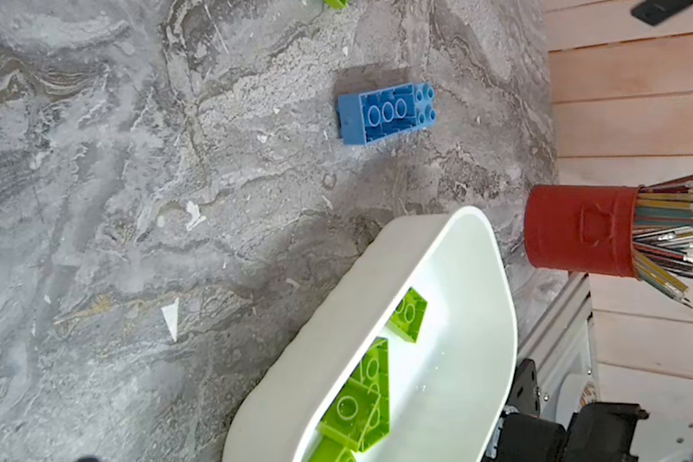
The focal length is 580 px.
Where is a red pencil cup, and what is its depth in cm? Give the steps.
Pixel: (578, 220)
Edge pixels: (525, 226), (631, 231)
Size in pixels = √((631 − 525)² + (231 − 226)²) = 106 px
Real size ≈ 10.9 cm
Distance from the camera = focal length × real size / size in pixels = 580 × 10.9 / 106 = 59.6 cm
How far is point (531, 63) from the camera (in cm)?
67.2
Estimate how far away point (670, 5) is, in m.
0.265
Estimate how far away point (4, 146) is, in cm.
23.4
